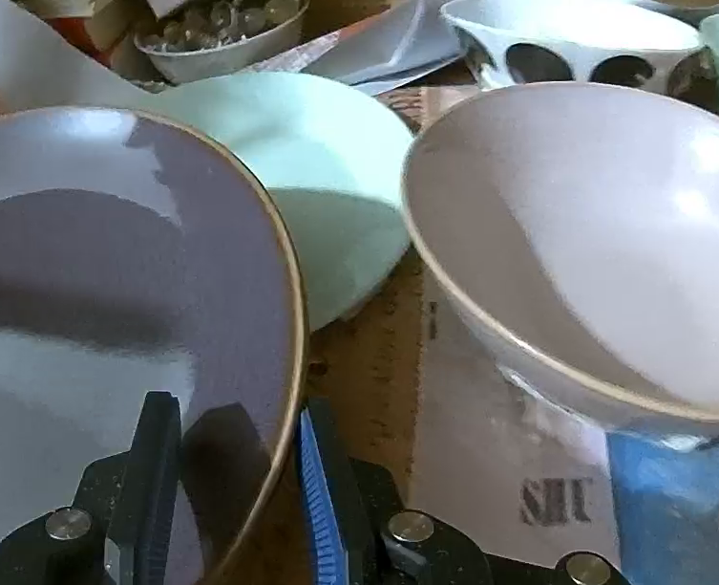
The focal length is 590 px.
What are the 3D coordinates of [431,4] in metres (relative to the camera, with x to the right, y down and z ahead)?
(0.046, -0.157, 0.300)

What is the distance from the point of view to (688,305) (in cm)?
19.4

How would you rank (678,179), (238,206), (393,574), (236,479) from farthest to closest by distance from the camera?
(678,179), (238,206), (236,479), (393,574)

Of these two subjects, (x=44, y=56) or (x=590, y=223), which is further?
(x=44, y=56)

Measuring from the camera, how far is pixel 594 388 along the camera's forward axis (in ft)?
0.380

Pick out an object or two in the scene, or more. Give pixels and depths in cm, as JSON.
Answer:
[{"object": "mint plate", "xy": [314, 172], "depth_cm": 26.2}, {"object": "purple plate", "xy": [56, 307], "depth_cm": 16.8}, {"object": "pale pink bowl", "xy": [629, 248], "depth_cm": 21.4}]

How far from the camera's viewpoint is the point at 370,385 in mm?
186

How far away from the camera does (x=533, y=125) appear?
0.693ft

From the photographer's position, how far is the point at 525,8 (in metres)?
0.326

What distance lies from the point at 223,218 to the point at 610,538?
0.140 m

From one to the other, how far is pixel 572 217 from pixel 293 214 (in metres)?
0.115

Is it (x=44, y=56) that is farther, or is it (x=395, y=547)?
(x=44, y=56)

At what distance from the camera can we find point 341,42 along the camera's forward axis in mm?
295

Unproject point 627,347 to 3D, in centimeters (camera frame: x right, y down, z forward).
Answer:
(9.2, 1.9, 18.5)

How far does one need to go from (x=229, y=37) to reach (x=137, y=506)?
0.274 meters

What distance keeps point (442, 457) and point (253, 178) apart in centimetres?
9.4

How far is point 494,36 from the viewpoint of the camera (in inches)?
9.55

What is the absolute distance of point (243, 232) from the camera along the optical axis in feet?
0.488
